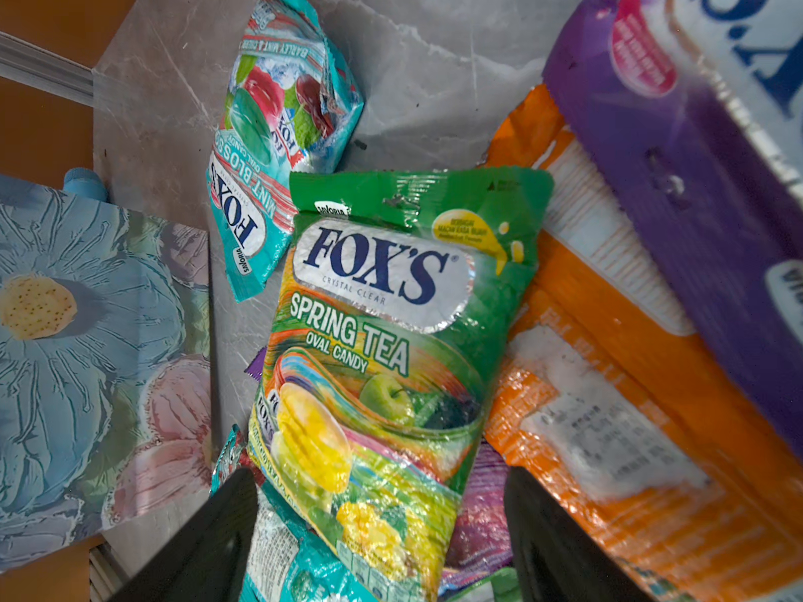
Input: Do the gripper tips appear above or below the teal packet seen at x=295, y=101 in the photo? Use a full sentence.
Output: In the photo, the gripper tips are below the teal packet seen at x=295, y=101.
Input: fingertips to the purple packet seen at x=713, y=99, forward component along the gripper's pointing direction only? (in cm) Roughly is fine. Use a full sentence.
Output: The remaining forward travel before the fingers are even with the purple packet seen at x=713, y=99 is 3 centimetres.
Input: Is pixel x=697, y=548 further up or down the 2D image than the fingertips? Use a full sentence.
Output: Pixel x=697, y=548 is further down in the 2D image.
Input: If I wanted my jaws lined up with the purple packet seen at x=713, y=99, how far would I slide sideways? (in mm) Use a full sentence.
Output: The lateral move that lines the hand up with the purple packet seen at x=713, y=99 is 85 millimetres to the right.
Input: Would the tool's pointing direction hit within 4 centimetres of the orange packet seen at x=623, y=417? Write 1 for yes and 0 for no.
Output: 0
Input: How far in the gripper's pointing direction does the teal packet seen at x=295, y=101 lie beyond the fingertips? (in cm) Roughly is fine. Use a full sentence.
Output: Depth-wise, along the approach, the teal packet seen at x=295, y=101 lies in front of the fingers by 15 centimetres.
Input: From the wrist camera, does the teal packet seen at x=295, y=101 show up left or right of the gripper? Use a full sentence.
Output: Horizontally, the teal packet seen at x=295, y=101 is offset from the gripper to the left.
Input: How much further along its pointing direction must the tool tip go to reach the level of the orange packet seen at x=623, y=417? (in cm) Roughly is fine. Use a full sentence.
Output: Depth-wise, along the approach, the orange packet seen at x=623, y=417 lies in front of the fingers by 1 centimetre.
